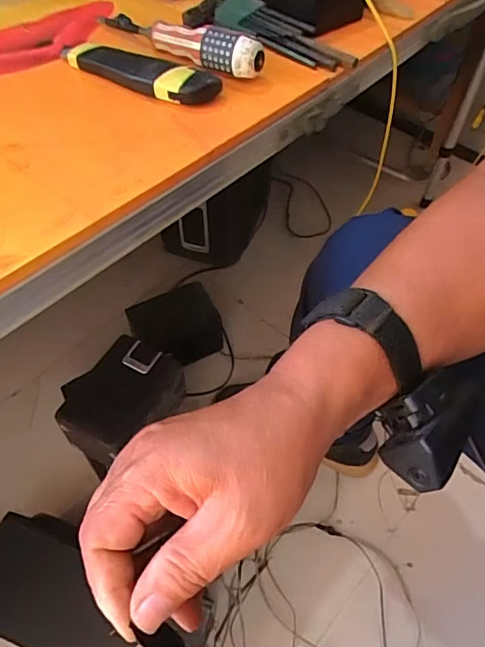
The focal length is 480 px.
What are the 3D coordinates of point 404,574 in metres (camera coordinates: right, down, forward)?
(0.227, 0.353, 0.679)

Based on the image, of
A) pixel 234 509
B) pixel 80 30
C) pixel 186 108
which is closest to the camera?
pixel 234 509

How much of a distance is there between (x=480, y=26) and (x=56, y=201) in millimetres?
750

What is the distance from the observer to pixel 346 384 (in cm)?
23.9

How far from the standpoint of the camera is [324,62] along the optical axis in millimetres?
441

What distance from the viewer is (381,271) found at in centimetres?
27.9

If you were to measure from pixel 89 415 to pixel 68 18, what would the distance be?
1.397ft

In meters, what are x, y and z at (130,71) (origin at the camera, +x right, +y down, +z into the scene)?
(-0.092, -0.207, 0.399)

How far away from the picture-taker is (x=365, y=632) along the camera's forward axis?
0.641 m

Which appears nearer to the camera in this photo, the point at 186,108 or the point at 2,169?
the point at 2,169

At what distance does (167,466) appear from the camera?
0.209m

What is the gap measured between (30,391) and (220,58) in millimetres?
640

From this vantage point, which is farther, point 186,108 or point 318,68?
point 318,68

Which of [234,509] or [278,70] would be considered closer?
[234,509]

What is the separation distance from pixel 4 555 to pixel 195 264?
0.634 meters

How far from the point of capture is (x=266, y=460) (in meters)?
0.210

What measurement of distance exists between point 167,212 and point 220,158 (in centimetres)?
5.8

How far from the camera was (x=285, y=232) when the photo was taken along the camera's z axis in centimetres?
106.6

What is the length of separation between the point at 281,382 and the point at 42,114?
30.1 cm

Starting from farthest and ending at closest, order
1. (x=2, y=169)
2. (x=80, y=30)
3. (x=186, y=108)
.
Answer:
(x=80, y=30)
(x=186, y=108)
(x=2, y=169)

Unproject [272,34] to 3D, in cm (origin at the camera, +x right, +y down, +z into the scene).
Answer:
(2.9, -27.4, 45.8)

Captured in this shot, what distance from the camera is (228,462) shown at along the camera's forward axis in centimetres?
20.7

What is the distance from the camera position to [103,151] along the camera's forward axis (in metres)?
0.360
